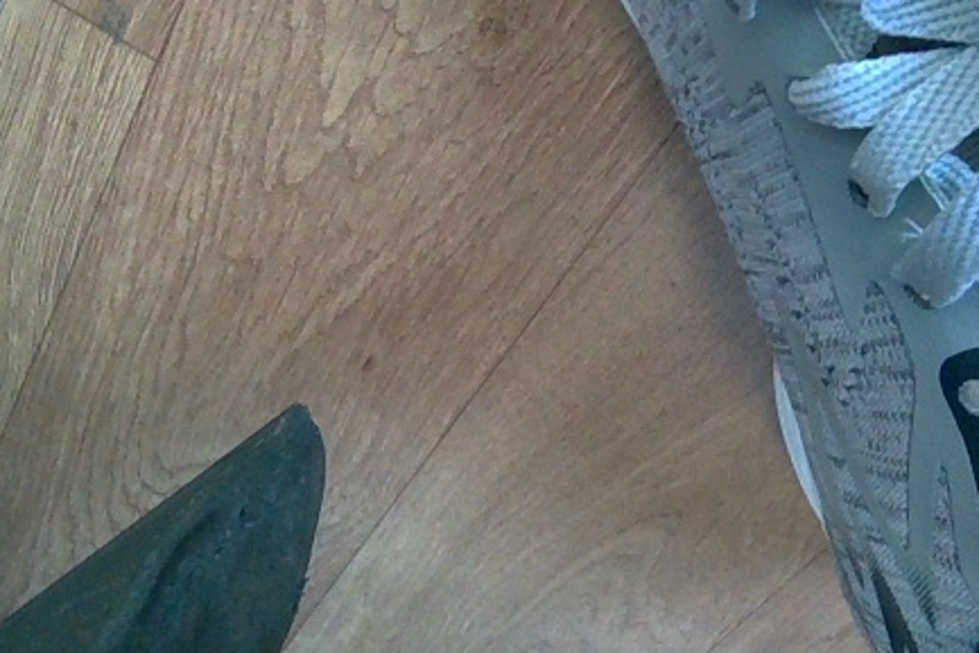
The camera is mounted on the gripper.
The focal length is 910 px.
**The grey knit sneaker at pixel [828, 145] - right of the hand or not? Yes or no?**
Yes

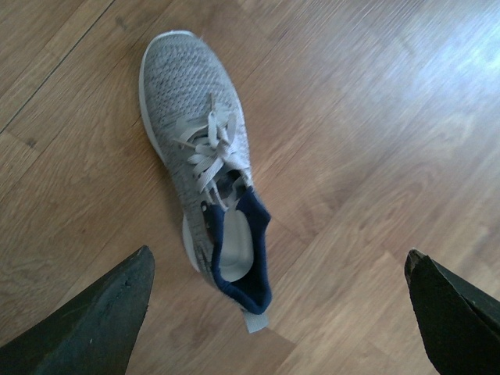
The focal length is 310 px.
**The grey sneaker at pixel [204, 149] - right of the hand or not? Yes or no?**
No

